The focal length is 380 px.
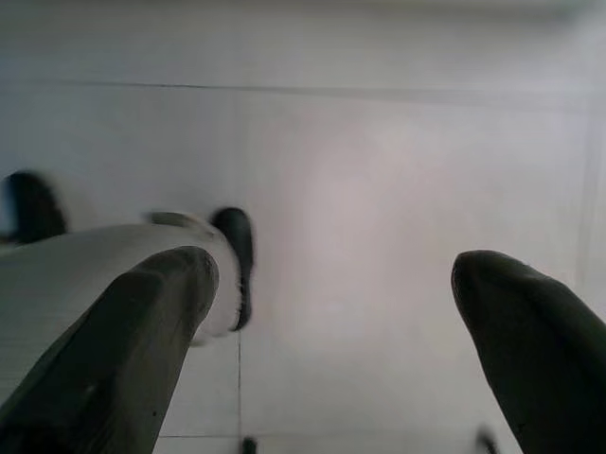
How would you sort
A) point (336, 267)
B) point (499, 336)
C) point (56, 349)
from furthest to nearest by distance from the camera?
point (336, 267) → point (499, 336) → point (56, 349)

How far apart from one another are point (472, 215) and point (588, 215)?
0.639 ft

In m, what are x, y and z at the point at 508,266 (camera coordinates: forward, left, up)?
(0.084, -0.045, -0.009)

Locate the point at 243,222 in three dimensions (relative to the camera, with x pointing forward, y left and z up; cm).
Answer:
(57.0, 8.8, 0.0)

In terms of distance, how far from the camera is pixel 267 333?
61.0 centimetres

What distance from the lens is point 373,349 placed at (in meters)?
0.627

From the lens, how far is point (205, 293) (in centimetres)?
10.1

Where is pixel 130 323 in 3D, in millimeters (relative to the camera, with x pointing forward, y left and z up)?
(64, 29, -17)

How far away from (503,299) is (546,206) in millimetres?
639

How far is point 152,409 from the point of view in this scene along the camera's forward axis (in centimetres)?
7.2

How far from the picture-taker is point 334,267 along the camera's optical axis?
59.8cm

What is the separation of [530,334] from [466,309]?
26mm

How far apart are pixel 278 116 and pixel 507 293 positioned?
20.20 inches

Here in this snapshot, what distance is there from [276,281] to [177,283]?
522mm

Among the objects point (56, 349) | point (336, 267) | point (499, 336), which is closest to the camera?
point (56, 349)

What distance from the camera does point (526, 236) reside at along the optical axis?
61.7cm

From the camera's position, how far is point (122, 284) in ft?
0.240

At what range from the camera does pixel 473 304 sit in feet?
0.303

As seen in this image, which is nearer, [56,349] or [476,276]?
[56,349]

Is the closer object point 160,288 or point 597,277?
point 160,288

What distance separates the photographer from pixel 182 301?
8.3 centimetres

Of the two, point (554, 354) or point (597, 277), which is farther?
point (597, 277)
